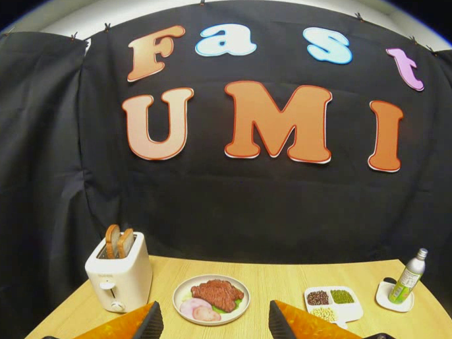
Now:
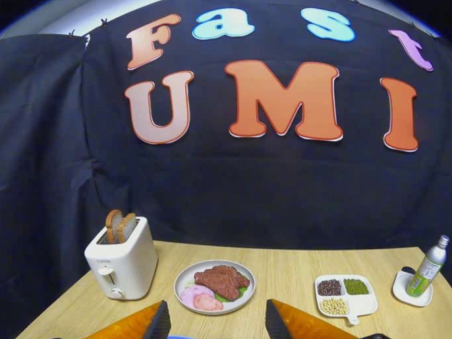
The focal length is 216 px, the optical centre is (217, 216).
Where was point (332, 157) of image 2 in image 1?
[319, 178]
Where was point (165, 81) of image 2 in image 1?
[164, 96]
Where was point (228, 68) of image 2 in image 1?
[228, 88]
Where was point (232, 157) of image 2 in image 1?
[226, 176]
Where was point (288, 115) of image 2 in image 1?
[282, 138]
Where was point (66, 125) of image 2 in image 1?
[61, 134]
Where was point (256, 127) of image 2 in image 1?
[251, 148]
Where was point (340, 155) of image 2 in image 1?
[327, 176]
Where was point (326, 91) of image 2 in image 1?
[318, 115]
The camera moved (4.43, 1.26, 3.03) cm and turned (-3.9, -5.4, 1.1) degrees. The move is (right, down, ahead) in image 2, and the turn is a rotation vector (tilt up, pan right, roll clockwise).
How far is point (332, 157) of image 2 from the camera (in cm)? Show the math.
Same point in image 1: (319, 178)
Lens distortion: too large to triangulate
Depth by eye ≈ 57.0 cm
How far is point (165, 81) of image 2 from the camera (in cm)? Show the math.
Same point in image 1: (164, 96)
Lens distortion: too large to triangulate
Depth by eye ≈ 61.2 cm
